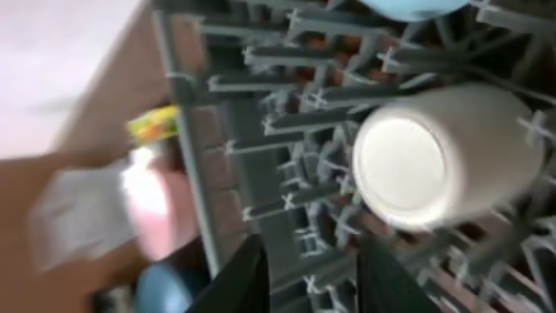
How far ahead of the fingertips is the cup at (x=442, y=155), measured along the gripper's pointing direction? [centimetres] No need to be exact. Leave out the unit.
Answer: 8
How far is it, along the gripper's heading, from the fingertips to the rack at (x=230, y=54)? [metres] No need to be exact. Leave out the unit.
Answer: 0.33
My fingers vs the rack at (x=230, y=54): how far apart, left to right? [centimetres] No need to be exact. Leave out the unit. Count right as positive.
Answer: -8
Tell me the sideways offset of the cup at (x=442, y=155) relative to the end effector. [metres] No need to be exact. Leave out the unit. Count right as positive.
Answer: 0.06
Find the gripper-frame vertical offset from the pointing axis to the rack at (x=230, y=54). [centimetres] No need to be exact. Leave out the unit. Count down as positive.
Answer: 4
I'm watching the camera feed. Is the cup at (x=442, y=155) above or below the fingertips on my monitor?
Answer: above
